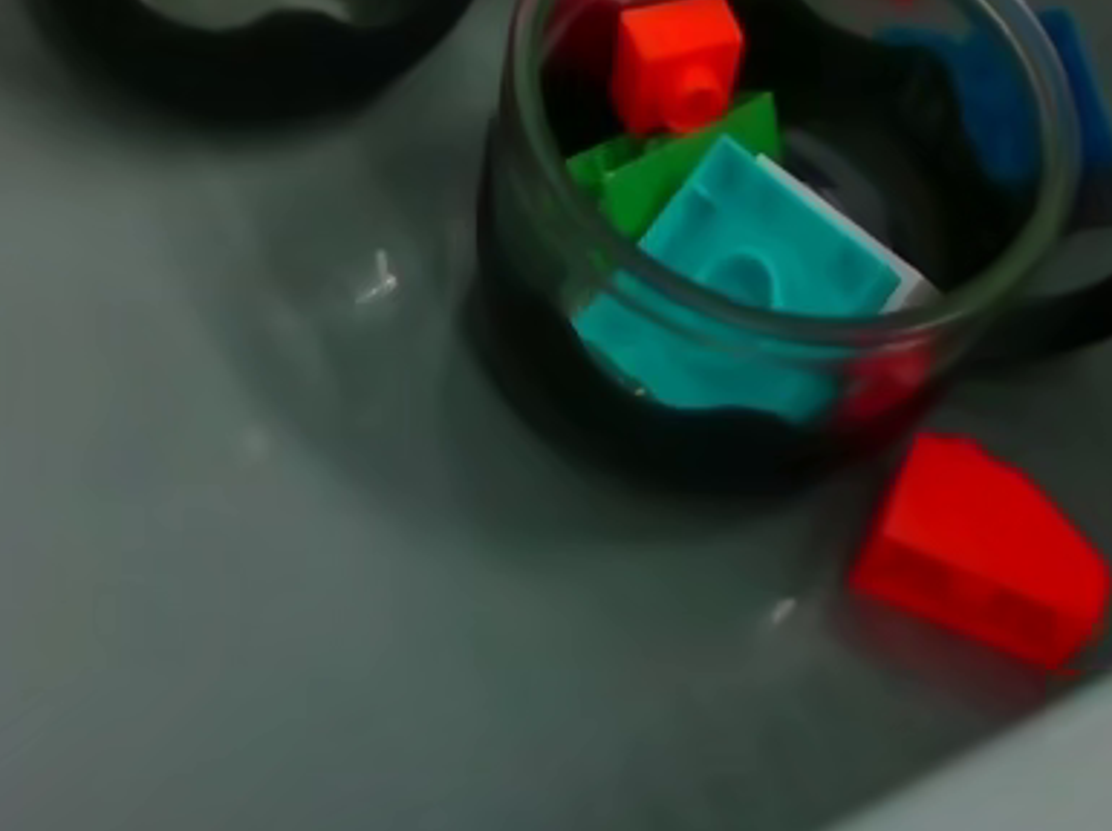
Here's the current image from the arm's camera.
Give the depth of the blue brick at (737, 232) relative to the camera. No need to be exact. 24 centimetres.
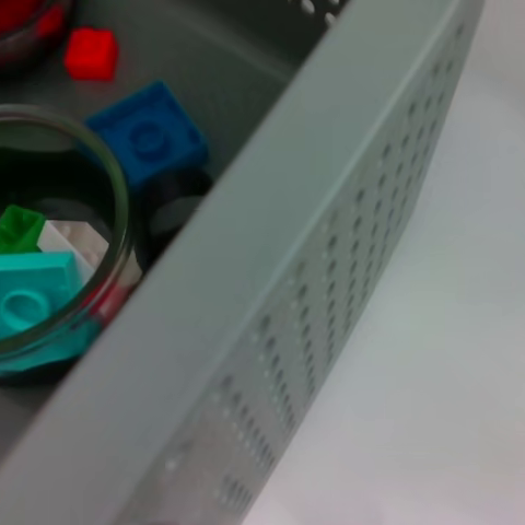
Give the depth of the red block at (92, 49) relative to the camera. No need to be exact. 25 centimetres.
